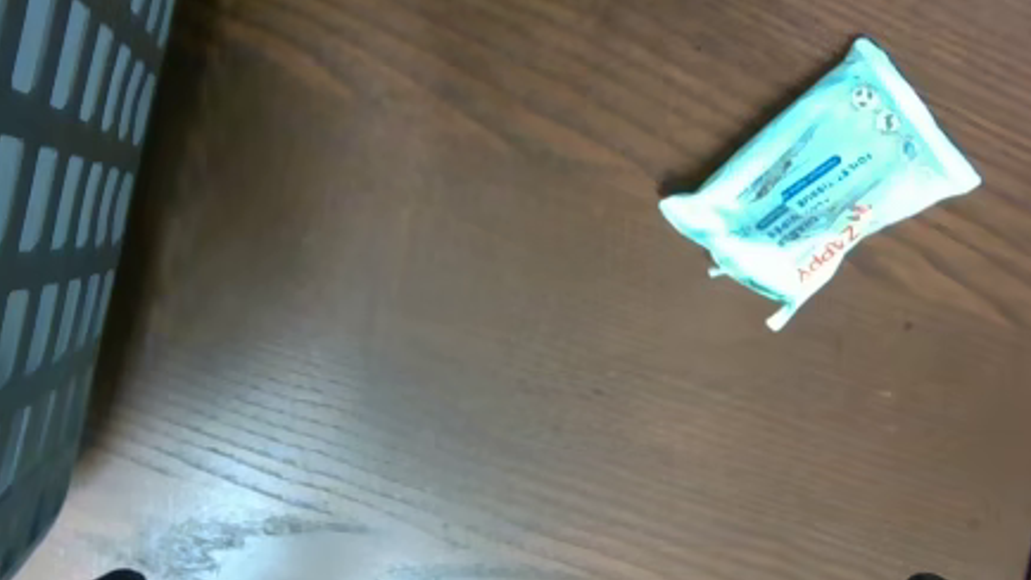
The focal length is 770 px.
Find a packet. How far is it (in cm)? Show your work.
Position in the image: (851, 162)
Opposite edges: (720, 275), (925, 105)
Apparent size = √((925 - 720)² + (275 - 105)²) = 266 px
Actual size ≈ 12.6 cm
Distance from the camera = focal length × actual size / apparent size = 770 × 12.6 / 266 = 36.5 cm
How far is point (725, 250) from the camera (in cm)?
33.9
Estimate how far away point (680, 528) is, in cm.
37.9
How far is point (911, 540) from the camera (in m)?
0.401
